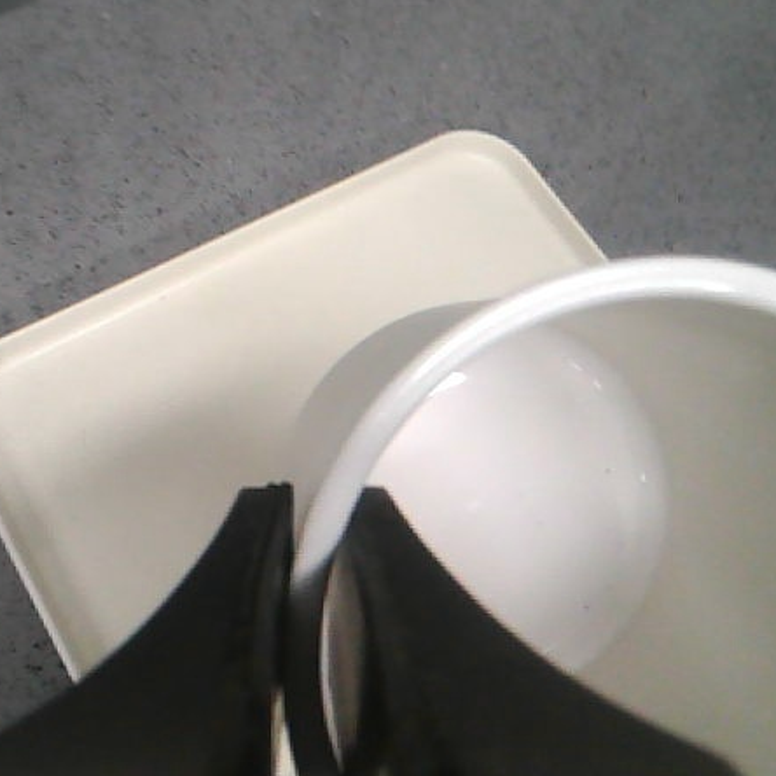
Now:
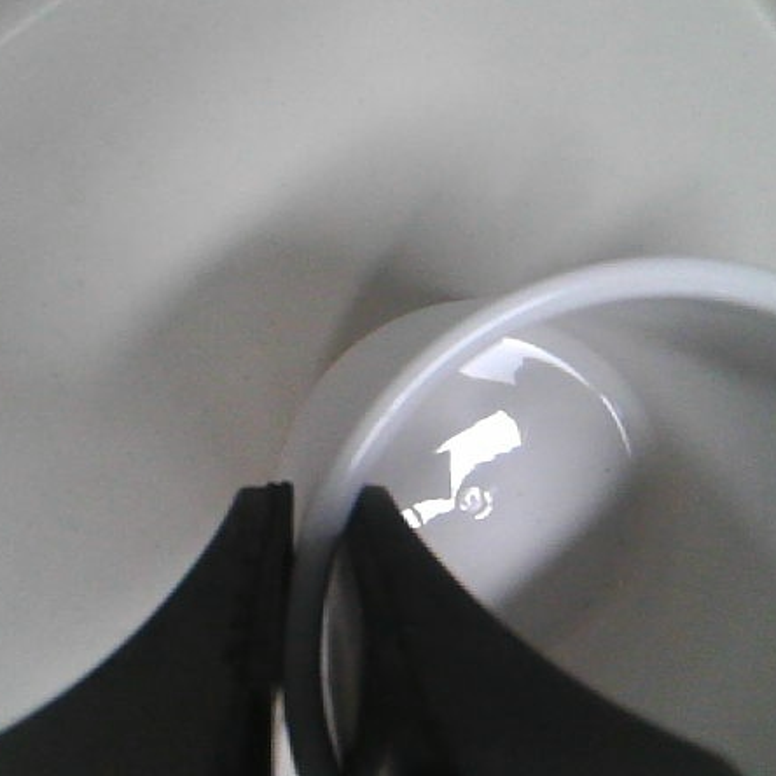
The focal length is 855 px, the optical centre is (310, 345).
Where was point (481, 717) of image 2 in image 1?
on the gripper
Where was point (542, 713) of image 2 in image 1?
on the gripper
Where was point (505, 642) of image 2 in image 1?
on the gripper
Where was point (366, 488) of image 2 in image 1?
on the gripper
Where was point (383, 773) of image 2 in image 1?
on the gripper
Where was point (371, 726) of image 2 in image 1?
on the gripper
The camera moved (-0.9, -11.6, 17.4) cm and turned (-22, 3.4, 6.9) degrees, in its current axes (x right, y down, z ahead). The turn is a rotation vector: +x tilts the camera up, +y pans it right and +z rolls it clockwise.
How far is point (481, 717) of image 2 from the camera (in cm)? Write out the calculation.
Same point in image 1: it moves with the camera, so can't triangulate
Depth ≈ 6.7 cm
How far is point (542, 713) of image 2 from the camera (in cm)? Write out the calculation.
Same point in image 1: it moves with the camera, so can't triangulate
Depth ≈ 6.8 cm
